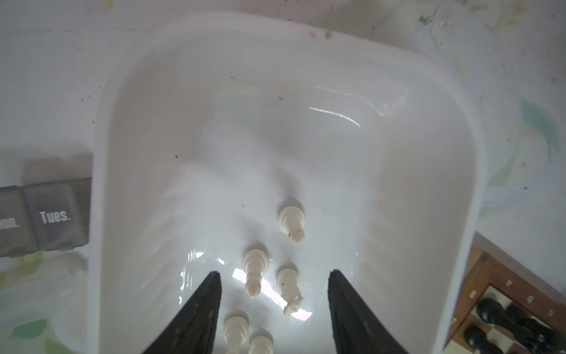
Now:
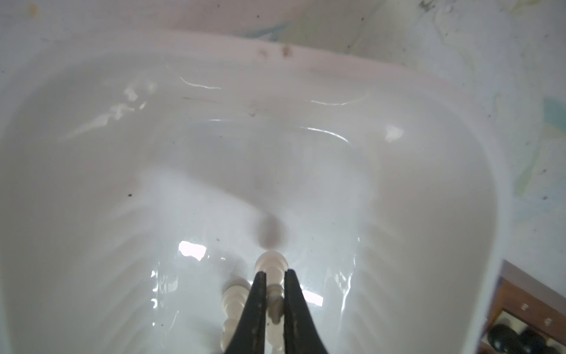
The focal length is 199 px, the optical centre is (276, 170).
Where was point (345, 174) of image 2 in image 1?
[355, 154]
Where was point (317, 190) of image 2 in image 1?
[331, 167]
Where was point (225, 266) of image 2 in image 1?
[247, 230]
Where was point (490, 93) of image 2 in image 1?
[477, 94]
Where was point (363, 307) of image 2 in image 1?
[367, 274]
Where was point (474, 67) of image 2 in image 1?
[464, 71]
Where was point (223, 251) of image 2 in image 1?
[246, 216]
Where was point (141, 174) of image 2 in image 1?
[186, 141]
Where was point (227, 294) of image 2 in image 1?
[247, 255]
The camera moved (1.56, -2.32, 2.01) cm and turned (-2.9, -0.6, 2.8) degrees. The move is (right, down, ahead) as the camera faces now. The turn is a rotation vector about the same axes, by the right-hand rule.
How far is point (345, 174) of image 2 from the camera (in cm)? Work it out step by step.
Match in image 1: (355, 154)
Lens distortion: small
Without the rotation = (355, 154) rotated by (2.9, 0.6, -2.8) degrees = (357, 140)
Shift in y = 140 - 174 = -34 px
Pixels from centre = 140 - 170 = -30 px
Depth = (focal length · move down - pixels from centre · move ahead) / shift = (199 · (-2.32) - (-30) · 2.01) / (-34) = (-461.68 - (-60.3)) / (-34) = -401.38 / (-34) = 11.8 cm
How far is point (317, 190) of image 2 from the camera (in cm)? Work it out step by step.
Match in image 1: (331, 167)
Lens distortion: small
Without the rotation = (331, 167) rotated by (2.9, 0.6, -2.8) degrees = (333, 154)
Shift in y = 154 - 190 = -36 px
Pixels from centre = 154 - 170 = -16 px
Depth = (focal length · move down - pixels from centre · move ahead) / shift = (199 · (-2.32) - (-16) · 2.01) / (-36) = (-461.68 - (-32.16)) / (-36) = -429.52 / (-36) = 11.9 cm
